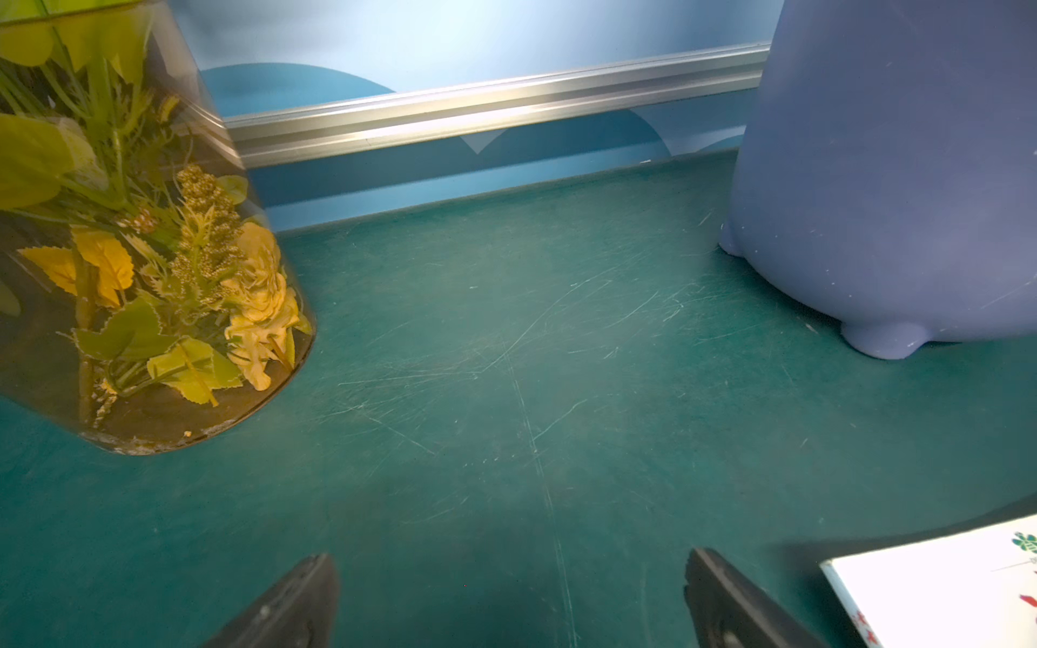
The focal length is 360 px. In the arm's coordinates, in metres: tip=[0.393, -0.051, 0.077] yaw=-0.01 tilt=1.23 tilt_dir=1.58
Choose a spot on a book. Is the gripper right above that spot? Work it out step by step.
Book: at (909, 608)
Spot straight below the gripper: (522, 594)
Offset right in the image ≈ 0.139 m
Offset up in the image ≈ -0.006 m
Image right, in the arm's axes = (cos(yaw), sin(yaw)) = (cos(-0.01), sin(-0.01)) = (1.000, -0.010)
Image up, in the arm's axes = (-sin(yaw), cos(yaw)) = (0.010, 1.000)
Move = offset right × image right + offset up × image up = 0.139 × (1.000, -0.010) + (-0.006) × (0.010, 1.000) = (0.139, -0.007) m
Target = tip + move = (0.393, -0.051) + (0.139, -0.007) = (0.532, -0.058) m
Length of the move = √(0.139² + (-0.007)²) = 0.139 m
Lined up (within 0.02 m)? 0.139 ≥ 0.02, so no
